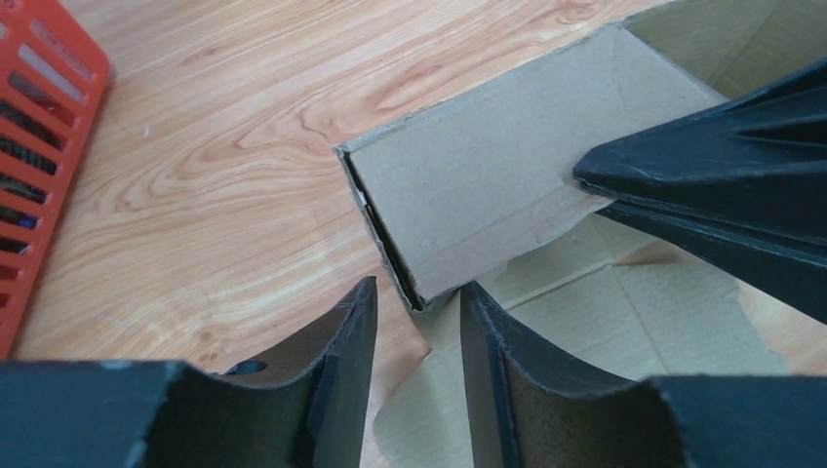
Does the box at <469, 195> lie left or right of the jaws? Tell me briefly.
With the gripper as reference, the box at <469, 195> sits to the right.

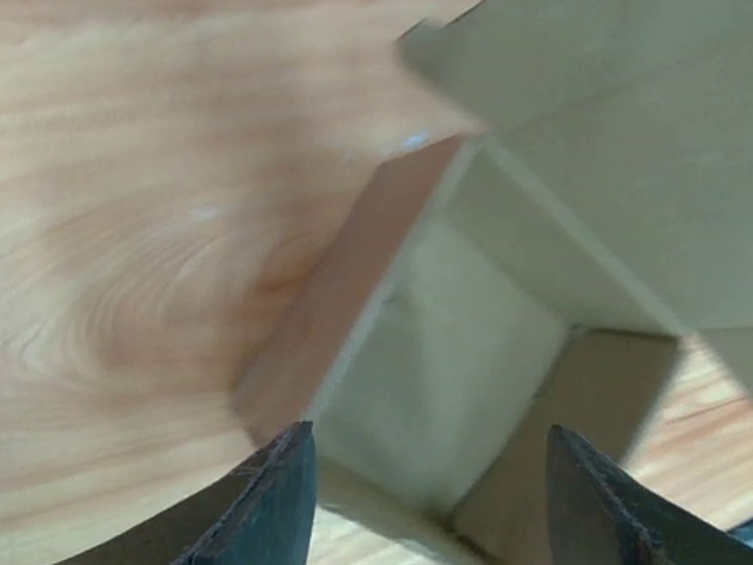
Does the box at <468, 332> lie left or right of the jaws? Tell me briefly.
With the gripper as reference, the box at <468, 332> sits to the right.

